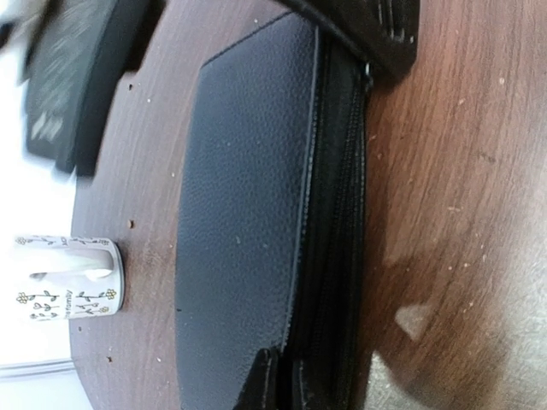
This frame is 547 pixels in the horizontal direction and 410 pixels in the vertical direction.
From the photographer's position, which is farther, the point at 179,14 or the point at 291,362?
the point at 179,14

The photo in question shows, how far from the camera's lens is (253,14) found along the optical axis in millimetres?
171

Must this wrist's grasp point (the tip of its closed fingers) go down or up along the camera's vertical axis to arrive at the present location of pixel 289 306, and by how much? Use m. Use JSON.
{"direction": "up", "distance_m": 0.021}

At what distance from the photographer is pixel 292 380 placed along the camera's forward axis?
7.2cm

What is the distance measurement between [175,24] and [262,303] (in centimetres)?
29.9

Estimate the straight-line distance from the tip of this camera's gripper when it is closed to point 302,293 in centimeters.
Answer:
2.7

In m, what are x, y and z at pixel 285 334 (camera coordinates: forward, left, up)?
(0.094, -0.002, -0.042)

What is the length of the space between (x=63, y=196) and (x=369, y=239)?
585mm

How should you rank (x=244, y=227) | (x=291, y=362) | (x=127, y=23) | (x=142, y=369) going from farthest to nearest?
1. (x=142, y=369)
2. (x=244, y=227)
3. (x=291, y=362)
4. (x=127, y=23)

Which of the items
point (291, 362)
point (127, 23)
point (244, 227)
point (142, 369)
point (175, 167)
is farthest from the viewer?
point (142, 369)

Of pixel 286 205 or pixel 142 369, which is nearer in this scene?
pixel 286 205

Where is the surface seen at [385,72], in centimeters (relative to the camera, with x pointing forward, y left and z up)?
(9.9, -4.1, 5.6)

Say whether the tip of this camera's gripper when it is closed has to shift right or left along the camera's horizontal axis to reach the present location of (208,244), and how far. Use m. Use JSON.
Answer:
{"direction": "left", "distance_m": 0.036}

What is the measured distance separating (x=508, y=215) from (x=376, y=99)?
73 mm

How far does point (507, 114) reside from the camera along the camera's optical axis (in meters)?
0.080

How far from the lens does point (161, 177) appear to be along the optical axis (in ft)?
0.732

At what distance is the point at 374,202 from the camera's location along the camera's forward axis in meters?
0.114

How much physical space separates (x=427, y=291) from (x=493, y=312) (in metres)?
0.028

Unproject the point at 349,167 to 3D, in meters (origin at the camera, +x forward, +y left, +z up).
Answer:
(0.099, -0.025, 0.016)

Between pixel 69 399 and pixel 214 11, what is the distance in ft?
2.587

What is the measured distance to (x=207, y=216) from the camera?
0.139 m

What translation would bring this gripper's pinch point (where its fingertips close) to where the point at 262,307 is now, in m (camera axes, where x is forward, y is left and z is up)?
(0.012, 0.008, 0.018)

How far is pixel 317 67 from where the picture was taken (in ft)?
0.314

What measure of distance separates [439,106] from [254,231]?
9.0 cm

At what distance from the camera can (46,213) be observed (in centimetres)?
44.2

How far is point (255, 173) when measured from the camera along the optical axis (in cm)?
11.6

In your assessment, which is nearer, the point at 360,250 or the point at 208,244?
the point at 360,250
